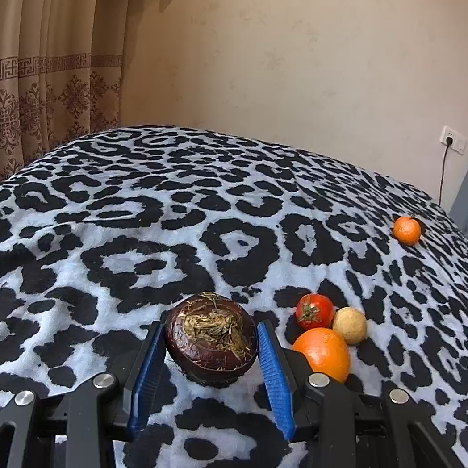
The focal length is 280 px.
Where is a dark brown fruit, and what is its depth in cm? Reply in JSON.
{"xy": [210, 334], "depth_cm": 10.9}
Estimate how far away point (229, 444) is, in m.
0.117
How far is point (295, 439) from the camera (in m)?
0.063
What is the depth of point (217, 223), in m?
0.253
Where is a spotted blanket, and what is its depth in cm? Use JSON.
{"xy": [58, 272], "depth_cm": 18.0}
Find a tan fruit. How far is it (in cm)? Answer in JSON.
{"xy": [351, 324], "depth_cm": 16.8}
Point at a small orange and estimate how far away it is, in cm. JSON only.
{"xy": [406, 230], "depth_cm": 27.6}
